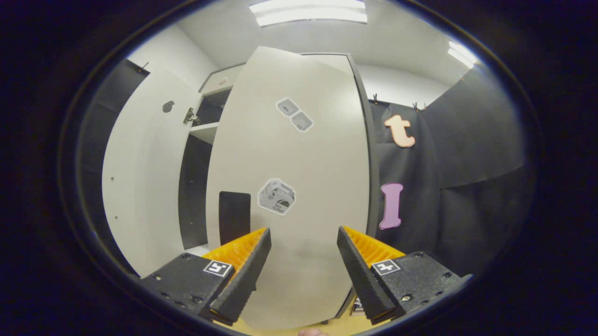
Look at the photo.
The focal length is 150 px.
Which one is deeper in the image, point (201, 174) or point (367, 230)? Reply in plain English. Depth comparison of point (367, 230) and point (201, 174): the farther is point (201, 174).
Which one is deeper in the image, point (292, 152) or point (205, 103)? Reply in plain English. Depth comparison of point (205, 103) and point (292, 152): the farther is point (205, 103).
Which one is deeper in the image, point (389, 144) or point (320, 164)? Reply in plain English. Depth comparison of point (320, 164) and point (389, 144): the farther is point (389, 144).
